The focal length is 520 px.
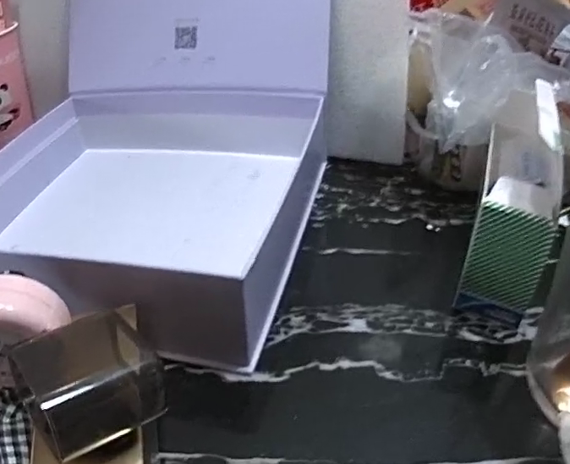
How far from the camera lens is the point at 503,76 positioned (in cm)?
30.5

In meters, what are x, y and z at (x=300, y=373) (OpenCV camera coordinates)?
(0.008, 0.069, 0.248)

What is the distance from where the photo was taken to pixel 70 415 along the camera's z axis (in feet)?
0.467

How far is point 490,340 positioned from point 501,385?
3.1cm

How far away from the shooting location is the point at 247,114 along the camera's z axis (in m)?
0.412

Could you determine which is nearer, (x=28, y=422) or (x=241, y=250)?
(x=28, y=422)

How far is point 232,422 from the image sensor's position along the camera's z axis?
8.82 inches

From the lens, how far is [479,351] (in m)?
0.261

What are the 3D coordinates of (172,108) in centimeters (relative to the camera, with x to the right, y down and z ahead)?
(-8.9, -10.6, 42.3)

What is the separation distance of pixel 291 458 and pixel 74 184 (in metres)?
0.300

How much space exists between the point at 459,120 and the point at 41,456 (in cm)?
30.7

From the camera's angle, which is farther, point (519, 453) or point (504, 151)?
point (504, 151)

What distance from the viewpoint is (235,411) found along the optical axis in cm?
22.9

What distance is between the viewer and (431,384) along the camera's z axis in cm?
24.3

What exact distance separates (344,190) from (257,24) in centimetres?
14.6

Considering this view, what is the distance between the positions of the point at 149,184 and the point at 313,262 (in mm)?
155

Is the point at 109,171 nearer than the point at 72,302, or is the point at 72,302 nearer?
the point at 72,302

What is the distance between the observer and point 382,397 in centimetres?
23.6

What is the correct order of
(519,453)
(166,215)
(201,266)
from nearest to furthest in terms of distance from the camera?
1. (519,453)
2. (201,266)
3. (166,215)

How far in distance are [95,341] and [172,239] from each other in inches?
6.85

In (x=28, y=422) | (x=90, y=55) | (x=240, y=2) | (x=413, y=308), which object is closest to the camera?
(x=28, y=422)

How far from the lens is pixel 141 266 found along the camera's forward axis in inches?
8.78

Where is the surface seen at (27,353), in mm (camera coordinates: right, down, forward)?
(-85, 38, 155)
